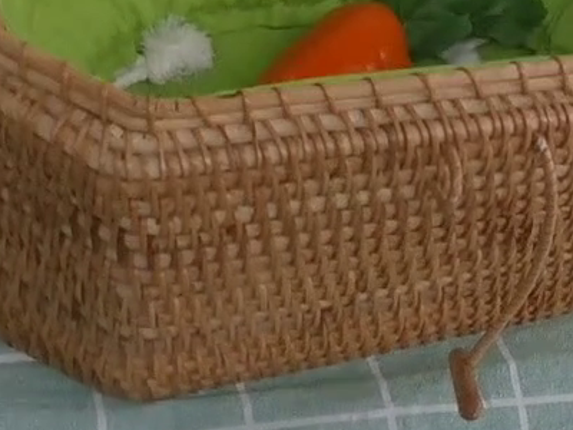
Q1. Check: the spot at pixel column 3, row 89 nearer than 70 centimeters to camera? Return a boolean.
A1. True

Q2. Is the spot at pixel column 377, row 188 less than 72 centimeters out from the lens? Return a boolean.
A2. True

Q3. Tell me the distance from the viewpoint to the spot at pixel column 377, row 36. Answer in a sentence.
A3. From the lens, the spot at pixel column 377, row 36 is about 47.0 centimeters away.

